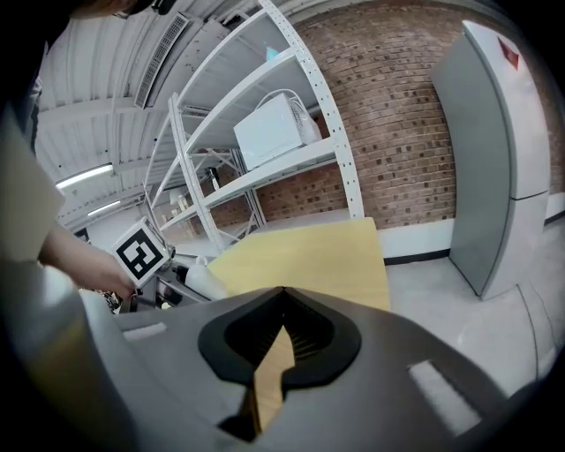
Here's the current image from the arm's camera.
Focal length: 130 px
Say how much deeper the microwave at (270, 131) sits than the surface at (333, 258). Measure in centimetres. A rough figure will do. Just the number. 18
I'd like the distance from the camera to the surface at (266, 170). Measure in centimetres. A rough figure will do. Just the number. 52
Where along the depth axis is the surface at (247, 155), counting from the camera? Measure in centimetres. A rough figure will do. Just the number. 56
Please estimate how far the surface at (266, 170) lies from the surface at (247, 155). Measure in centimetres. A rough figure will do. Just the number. 14
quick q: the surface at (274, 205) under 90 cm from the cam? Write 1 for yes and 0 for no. 0
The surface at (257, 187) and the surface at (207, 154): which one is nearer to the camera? surface at (207, 154)
